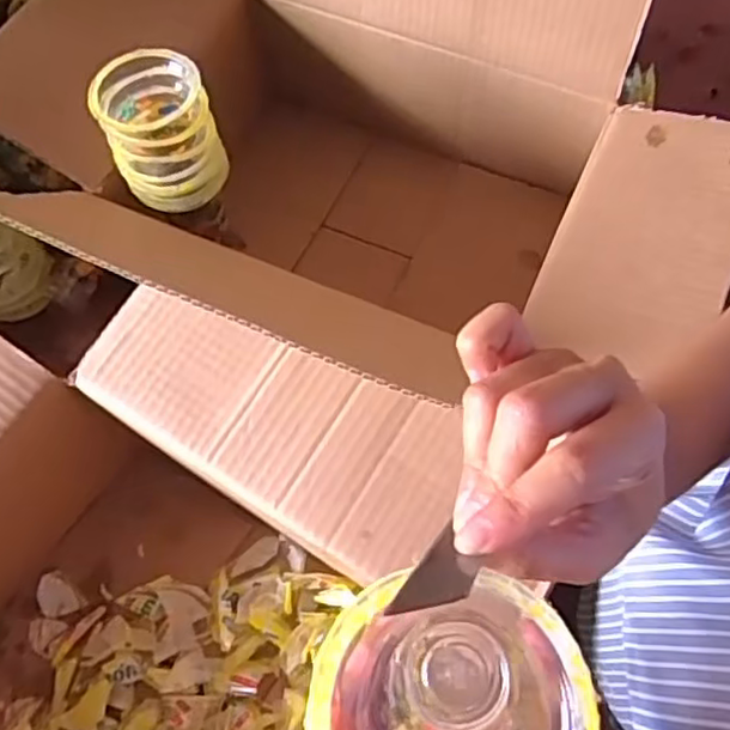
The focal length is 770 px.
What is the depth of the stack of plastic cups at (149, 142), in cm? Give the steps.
Edge pixels: (128, 52), (190, 214)
Physical size ≈ 12.1 cm
Size in the image = √((190 - 128)² + (214 - 52)²) = 173 px
Depth = focal length · physical size / size in the image = 770 · 12.1 / 173 = 53.9 cm
